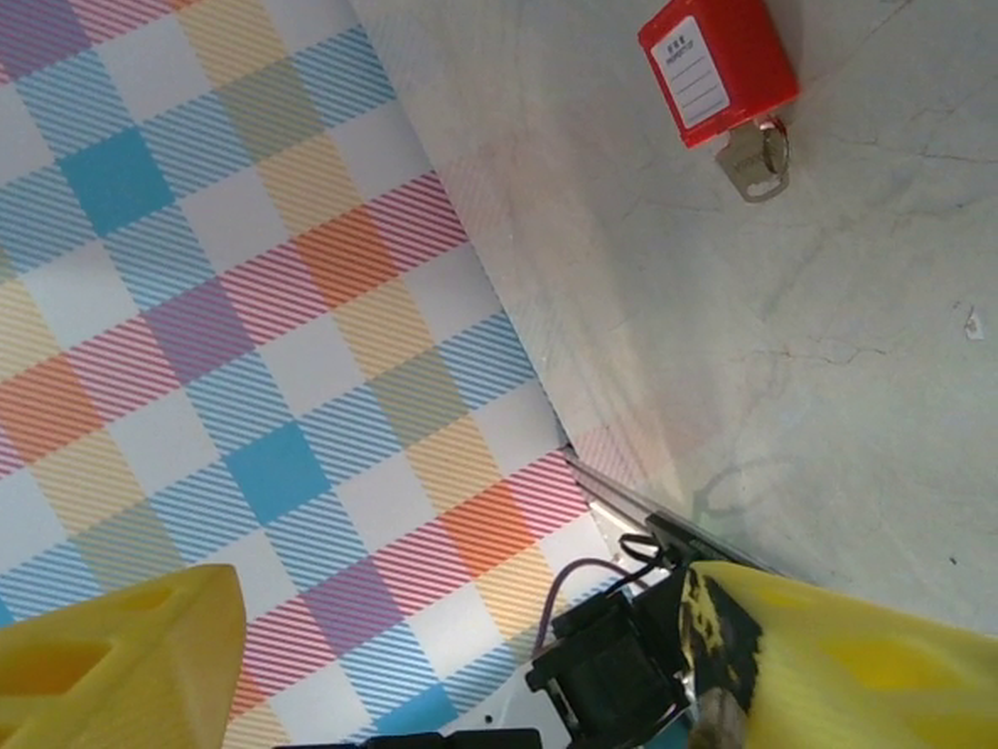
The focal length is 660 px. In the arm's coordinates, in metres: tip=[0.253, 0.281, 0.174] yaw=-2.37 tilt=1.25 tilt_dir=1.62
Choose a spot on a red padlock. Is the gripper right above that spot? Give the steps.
Red padlock: pixel (720, 49)
Spot straight below the gripper: right of the picture
Offset right in the picture: about -0.100 m
Offset up in the picture: about -0.063 m
Picture right, in the arm's axes = (cos(yaw), sin(yaw)) = (cos(-2.37), sin(-2.37)) = (-0.717, -0.697)
Picture up, in the arm's axes = (-sin(yaw), cos(yaw)) = (0.697, -0.717)
Move = offset right * picture right + offset up * picture up = -0.100 * (-0.717, -0.697) + (-0.063) * (0.697, -0.717) = (0.028, 0.115) m
Goal = tip + move = (0.253, 0.281) + (0.028, 0.115) = (0.281, 0.396) m
Length of the move = sqrt(0.028^2 + 0.115^2) = 0.118 m
Lined up (within 0.02 m)? 0.118 >= 0.02, so no
